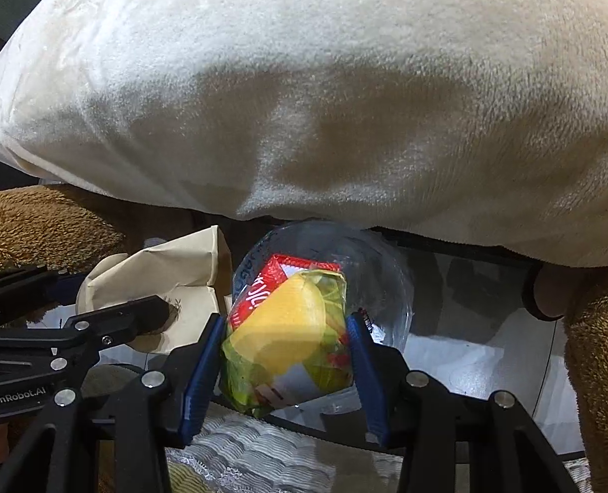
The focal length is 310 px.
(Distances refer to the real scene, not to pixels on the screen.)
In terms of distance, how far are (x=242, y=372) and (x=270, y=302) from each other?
0.030 metres

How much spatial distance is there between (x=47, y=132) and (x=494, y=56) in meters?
0.277

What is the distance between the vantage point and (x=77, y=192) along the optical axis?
0.292 meters

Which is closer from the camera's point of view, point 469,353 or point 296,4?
point 296,4

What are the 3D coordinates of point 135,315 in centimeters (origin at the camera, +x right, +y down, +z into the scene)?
(-8.0, 3.4, 12.9)

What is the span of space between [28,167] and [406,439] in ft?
1.326

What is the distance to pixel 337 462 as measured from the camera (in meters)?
0.306

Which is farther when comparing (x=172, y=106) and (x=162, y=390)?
(x=172, y=106)

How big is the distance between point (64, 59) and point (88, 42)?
0.030 metres

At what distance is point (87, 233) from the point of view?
0.294 m

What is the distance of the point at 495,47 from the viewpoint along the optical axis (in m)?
0.067

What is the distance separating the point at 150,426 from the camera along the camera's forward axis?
0.185 feet

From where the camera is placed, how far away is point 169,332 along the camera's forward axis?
14.5 centimetres

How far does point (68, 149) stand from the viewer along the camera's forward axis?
0.178 metres

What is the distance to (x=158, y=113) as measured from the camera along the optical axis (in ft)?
0.426

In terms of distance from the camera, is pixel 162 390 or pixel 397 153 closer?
pixel 162 390

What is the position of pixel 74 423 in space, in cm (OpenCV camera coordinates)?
(-5.5, 4.4, 4.9)

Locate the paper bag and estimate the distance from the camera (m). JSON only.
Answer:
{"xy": [167, 275], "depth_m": 0.150}
